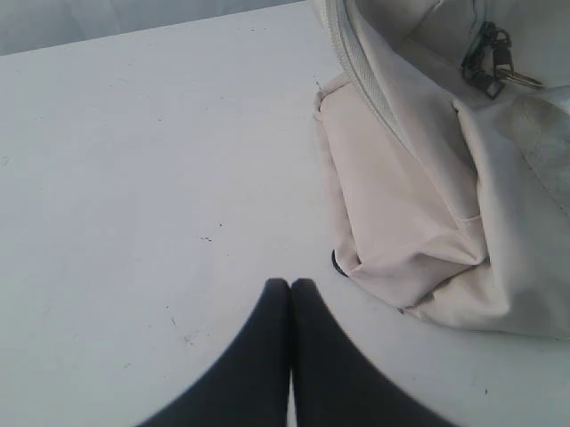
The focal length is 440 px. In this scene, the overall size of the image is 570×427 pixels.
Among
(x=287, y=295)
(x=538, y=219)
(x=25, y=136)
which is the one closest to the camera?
(x=287, y=295)

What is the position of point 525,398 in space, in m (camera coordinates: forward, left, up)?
(0.219, -0.120, -0.101)

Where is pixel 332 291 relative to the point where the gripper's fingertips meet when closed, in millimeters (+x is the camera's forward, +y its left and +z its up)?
(158, -29, -30)

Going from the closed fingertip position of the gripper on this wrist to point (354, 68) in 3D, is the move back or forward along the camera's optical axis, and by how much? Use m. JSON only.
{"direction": "forward", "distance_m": 0.084}

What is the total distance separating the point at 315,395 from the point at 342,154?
278 mm

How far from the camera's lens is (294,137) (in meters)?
0.409

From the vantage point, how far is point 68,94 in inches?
21.19

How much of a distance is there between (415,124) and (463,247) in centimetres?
6.7

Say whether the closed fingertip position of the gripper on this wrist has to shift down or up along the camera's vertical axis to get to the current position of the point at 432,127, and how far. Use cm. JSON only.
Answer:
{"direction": "up", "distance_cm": 6.2}

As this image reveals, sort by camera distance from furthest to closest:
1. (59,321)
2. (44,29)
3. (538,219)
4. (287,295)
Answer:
(44,29) → (59,321) → (538,219) → (287,295)

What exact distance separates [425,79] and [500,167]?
52 millimetres

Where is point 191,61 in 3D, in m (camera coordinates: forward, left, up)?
(0.564, 0.118, 0.169)

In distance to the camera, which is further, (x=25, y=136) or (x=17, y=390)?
(x=25, y=136)

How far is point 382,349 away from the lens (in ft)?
0.807

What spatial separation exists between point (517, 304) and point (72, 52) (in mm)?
650

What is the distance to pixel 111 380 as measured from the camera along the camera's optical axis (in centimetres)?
25.2

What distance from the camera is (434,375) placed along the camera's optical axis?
0.232 meters

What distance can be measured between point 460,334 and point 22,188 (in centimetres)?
37.8

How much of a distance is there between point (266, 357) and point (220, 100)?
1.396ft

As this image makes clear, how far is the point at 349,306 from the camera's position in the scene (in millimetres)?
268

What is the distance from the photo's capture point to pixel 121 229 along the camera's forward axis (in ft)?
1.131

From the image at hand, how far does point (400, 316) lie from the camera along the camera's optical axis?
259 millimetres

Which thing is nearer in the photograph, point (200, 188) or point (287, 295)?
point (287, 295)

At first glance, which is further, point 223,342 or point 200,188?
point 200,188

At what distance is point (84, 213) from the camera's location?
365 mm

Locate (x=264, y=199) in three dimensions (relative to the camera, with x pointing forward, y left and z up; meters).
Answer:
(0.350, 0.015, -0.005)

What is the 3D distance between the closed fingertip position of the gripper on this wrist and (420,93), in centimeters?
12.6
